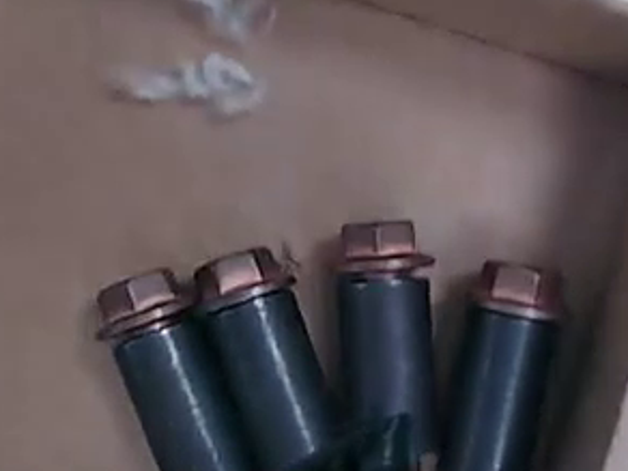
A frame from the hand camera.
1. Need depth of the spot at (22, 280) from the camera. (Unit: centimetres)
Looks like 20.4 cm.
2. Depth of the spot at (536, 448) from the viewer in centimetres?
Looks like 17.9 cm.
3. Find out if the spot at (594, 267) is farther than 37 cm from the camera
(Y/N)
N
